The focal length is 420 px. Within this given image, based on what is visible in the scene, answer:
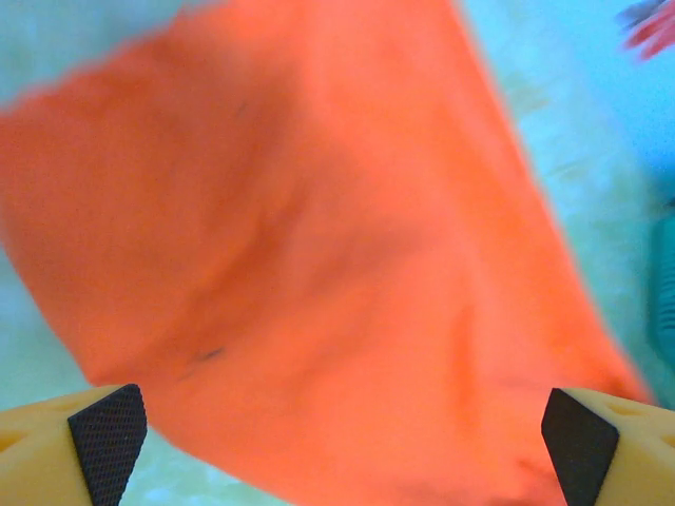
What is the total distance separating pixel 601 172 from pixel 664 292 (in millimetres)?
170

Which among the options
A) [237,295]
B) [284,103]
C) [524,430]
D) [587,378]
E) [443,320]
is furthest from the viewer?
[587,378]

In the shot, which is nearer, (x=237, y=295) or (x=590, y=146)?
(x=237, y=295)

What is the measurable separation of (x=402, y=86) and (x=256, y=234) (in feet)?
0.560

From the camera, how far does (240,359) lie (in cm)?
20.1

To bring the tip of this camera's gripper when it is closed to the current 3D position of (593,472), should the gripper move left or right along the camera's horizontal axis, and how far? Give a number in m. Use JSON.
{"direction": "right", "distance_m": 0.049}

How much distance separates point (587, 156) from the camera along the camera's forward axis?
1.573 ft

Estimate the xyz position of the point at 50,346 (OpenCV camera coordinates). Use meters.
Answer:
(-0.110, 0.036, 0.158)

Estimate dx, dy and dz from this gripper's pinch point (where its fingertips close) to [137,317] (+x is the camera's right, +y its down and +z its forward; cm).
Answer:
(-8.7, -0.2, 8.2)

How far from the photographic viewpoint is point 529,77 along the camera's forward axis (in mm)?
427

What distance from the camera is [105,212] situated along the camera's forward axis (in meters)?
0.177

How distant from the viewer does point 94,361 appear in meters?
0.165

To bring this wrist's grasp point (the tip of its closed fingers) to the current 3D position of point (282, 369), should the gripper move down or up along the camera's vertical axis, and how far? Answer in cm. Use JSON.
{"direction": "down", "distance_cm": 3.0}

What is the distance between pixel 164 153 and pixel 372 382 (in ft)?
0.550

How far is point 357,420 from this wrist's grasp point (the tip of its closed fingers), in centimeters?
15.3

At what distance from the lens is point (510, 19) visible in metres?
0.424

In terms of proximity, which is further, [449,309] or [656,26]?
[656,26]

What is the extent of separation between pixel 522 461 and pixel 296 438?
0.199 meters

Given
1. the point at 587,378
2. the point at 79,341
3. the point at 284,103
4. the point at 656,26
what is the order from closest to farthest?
the point at 79,341 → the point at 284,103 → the point at 587,378 → the point at 656,26

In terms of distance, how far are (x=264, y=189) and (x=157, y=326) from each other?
3.48 inches

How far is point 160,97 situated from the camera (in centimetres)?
19.9

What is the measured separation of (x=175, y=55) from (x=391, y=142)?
0.146 meters

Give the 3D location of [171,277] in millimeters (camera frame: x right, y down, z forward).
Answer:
(-75, 11, 187)

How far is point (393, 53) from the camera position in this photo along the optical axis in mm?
306

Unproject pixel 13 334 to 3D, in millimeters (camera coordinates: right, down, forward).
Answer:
(-120, 30, 152)

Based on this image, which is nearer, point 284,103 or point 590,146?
point 284,103

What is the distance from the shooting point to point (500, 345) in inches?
12.57
